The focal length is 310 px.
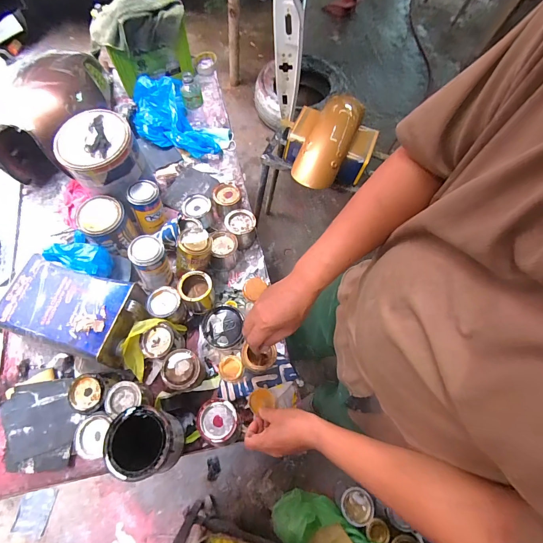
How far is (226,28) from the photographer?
194.3cm

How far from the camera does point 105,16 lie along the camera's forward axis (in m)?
0.771

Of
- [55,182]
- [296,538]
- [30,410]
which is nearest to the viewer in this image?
[30,410]

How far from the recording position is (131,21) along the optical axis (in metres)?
0.773

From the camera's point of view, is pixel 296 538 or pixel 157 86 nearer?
pixel 157 86

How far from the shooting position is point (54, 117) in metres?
0.668

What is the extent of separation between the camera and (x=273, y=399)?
24.90 inches

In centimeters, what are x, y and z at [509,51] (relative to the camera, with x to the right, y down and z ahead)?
(19.9, -18.6, 28.4)

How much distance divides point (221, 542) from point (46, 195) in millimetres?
1103

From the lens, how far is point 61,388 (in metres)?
0.583

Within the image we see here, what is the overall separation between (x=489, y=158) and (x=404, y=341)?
196 mm

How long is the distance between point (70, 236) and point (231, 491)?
1008mm

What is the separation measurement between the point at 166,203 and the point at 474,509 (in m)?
0.800

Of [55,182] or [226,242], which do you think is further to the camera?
[55,182]

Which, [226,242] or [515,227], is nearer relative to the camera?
[515,227]

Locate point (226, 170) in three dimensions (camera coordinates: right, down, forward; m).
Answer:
(-0.131, -0.287, 0.879)

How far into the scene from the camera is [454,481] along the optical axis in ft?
1.207

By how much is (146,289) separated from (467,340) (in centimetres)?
63.1

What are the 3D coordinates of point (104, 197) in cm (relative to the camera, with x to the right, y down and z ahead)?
(-37.3, -16.4, 66.3)

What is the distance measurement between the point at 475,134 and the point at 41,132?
81.7cm

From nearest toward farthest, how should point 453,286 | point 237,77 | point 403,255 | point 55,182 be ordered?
point 453,286, point 403,255, point 55,182, point 237,77

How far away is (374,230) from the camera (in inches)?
17.31

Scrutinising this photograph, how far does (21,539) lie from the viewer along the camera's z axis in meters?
0.979
